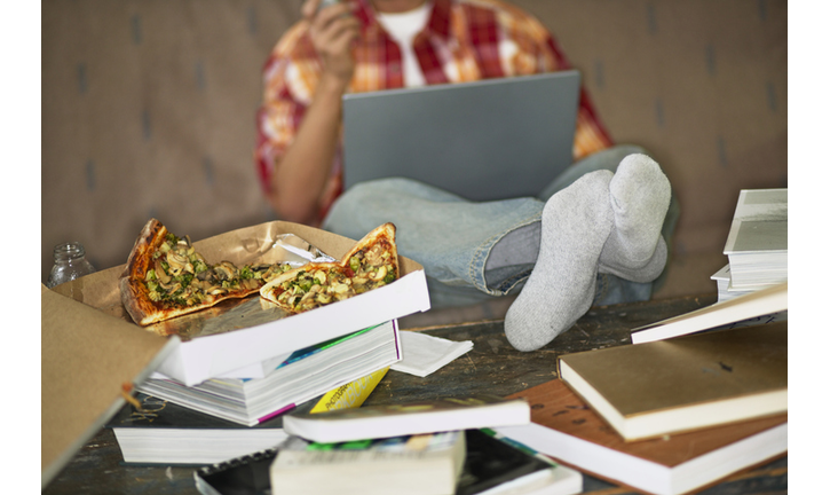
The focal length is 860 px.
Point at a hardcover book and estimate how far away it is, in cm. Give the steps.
Position in the image: (213, 432)
Endpoints: (119, 444), (373, 389)
Span in pixels = sqrt((373 - 119)^2 + (444 - 389)^2) = 260 px
True span: about 24.9 cm
Distance from the camera = focal length * true span / span in pixels = 860 * 24.9 / 260 = 82.4 cm
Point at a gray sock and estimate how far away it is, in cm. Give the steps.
Position in the image: (562, 264)
Endpoints: (528, 348), (603, 170)
Span in pixels = sqrt((603 - 528)^2 + (348 - 170)^2) = 193 px
True span: about 22.5 cm
Distance from the camera = focal length * true span / span in pixels = 860 * 22.5 / 193 = 100.3 cm
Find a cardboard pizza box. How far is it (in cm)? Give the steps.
Position in the image: (141, 352)
Endpoints: (41, 379), (416, 262)
Span in pixels = sqrt((416 - 41)^2 + (379 - 262)^2) = 393 px
True span: about 35.7 cm
Distance from the camera = focal length * true span / span in pixels = 860 * 35.7 / 393 = 78.1 cm
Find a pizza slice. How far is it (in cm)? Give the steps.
Position in the image: (181, 276)
Endpoints: (119, 279), (286, 269)
Span in pixels = sqrt((286 - 119)^2 + (279 - 269)^2) = 167 px
True span: about 18.7 cm
Distance from the camera = focal length * true span / span in pixels = 860 * 18.7 / 167 = 96.3 cm
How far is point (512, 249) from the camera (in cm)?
108.3
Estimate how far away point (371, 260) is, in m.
0.939
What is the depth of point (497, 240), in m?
1.082
